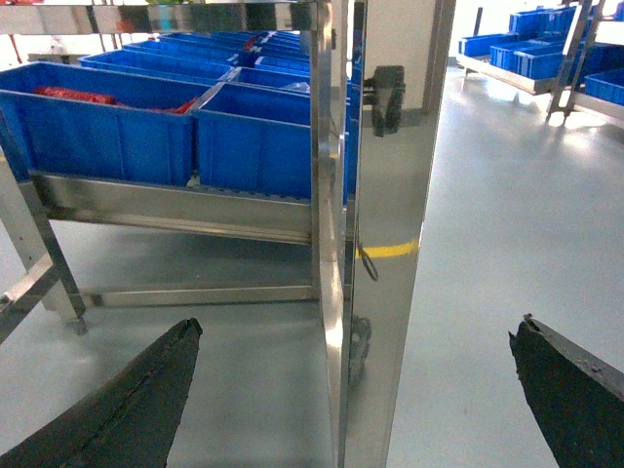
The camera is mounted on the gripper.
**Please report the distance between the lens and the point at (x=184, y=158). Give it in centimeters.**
about 85.7 centimeters

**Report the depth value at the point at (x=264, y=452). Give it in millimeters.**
about 662 millimeters

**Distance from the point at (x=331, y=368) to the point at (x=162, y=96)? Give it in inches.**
about 35.2 inches

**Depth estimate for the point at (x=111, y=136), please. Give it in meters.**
about 0.816 meters

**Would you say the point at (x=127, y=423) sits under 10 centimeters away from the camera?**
yes

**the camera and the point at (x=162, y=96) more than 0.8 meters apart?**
yes

